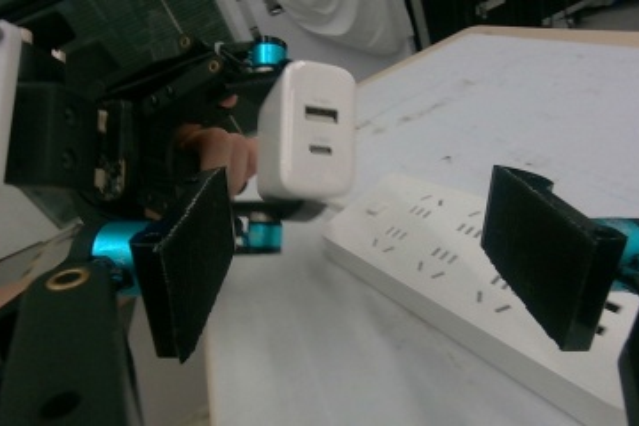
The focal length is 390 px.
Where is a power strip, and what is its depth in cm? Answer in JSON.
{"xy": [402, 235], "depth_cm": 26.4}
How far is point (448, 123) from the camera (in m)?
0.428
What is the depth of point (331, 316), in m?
0.269
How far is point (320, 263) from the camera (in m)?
0.320
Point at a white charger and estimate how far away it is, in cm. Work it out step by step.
Position in the image: (306, 118)
Opposite edges: (306, 61), (306, 199)
Apparent size = 199 - 61 = 138 px
Physical size: about 4.8 cm
Distance = focal length * physical size / apparent size = 390 * 4.8 / 138 = 13.6 cm
